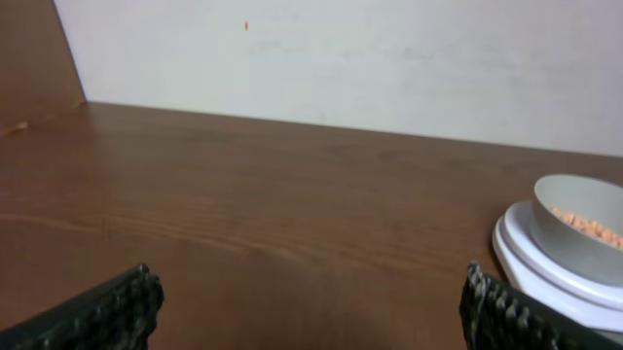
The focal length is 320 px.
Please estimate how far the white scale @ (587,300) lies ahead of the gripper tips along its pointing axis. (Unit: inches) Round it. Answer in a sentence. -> The fingertips would draw even with the white scale after a forward move of 5 inches.
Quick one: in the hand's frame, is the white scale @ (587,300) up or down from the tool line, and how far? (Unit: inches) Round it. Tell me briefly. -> You'd move 6 inches down.
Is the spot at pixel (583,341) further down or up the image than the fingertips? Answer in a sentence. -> In the image, the spot at pixel (583,341) appears further down.
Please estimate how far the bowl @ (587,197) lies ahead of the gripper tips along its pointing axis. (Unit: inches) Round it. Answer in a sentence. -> The fingertips would draw even with the bowl after a forward move of 8 inches.
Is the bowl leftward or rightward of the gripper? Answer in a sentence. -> Relative to my fingers, the bowl is on my right.
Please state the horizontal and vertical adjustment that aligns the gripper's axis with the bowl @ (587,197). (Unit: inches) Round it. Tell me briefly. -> Move the gripper 11 inches right and 4 inches down.
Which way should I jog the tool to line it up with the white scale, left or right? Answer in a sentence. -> To center on the white scale, the arm must translate right.
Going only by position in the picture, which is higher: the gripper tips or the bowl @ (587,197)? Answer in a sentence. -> In the picture, the bowl @ (587,197) appears higher than the gripper tips.
